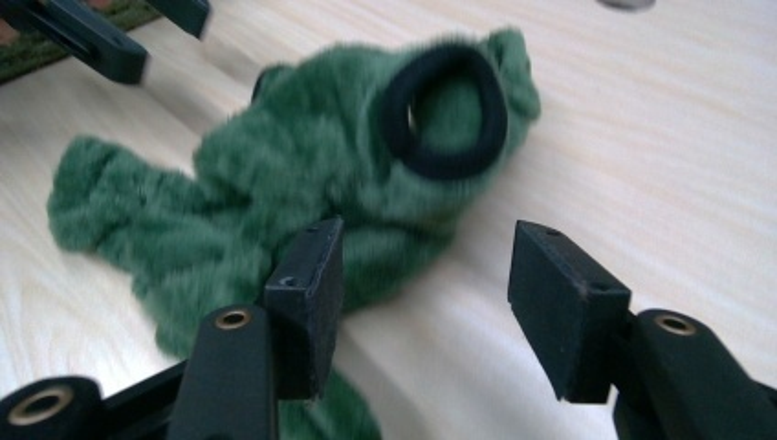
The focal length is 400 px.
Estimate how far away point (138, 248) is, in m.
0.181
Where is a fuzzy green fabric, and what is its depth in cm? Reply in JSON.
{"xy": [295, 164], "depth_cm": 16.9}
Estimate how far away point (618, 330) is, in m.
0.070
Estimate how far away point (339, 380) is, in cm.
16.1
